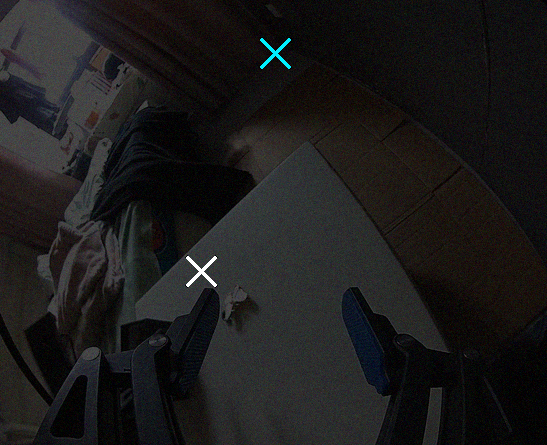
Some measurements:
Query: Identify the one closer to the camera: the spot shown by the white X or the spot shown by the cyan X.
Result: The spot shown by the white X
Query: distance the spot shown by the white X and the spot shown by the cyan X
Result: Roughly 1497 mm
